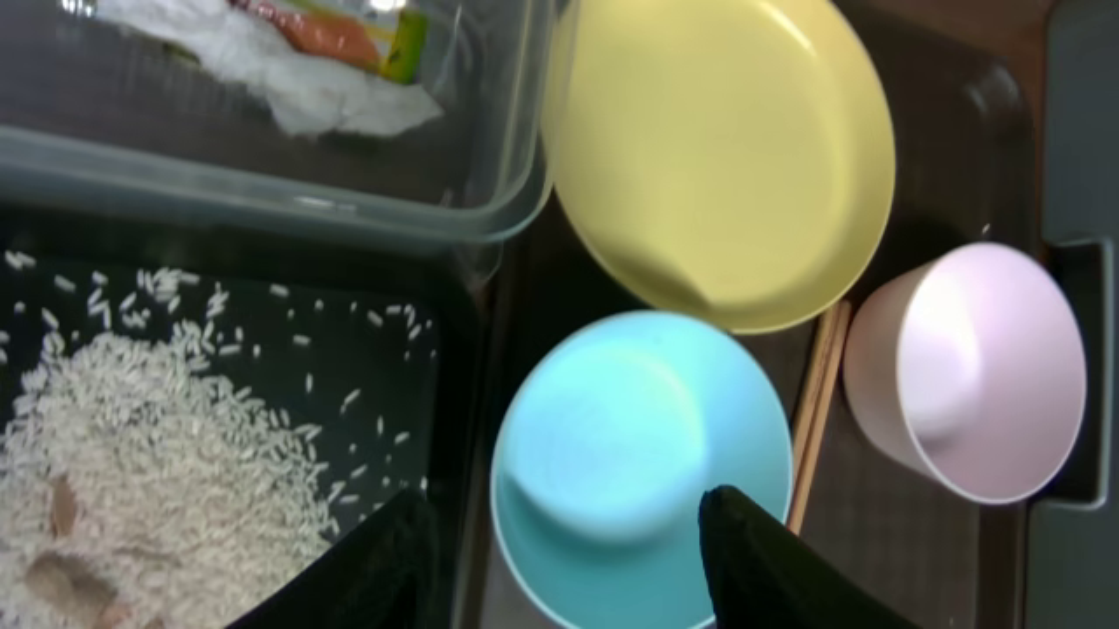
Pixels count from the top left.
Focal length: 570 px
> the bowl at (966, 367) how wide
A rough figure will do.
Around 12cm.
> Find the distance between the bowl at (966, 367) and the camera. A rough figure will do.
Around 30cm.
